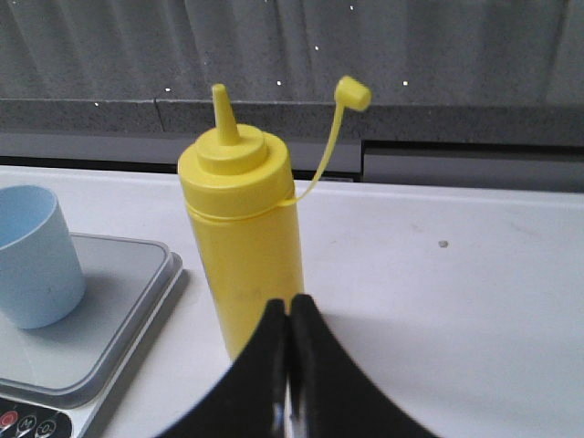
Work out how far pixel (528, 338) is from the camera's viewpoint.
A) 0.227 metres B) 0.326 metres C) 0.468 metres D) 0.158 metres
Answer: B) 0.326 metres
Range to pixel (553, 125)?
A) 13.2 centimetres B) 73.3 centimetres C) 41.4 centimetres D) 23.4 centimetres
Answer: C) 41.4 centimetres
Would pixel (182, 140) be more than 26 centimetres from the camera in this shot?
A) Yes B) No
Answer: A) Yes
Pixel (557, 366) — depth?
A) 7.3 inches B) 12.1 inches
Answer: B) 12.1 inches
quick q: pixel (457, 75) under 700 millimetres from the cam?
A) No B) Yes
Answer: B) Yes
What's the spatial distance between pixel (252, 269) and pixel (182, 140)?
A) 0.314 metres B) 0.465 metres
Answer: A) 0.314 metres
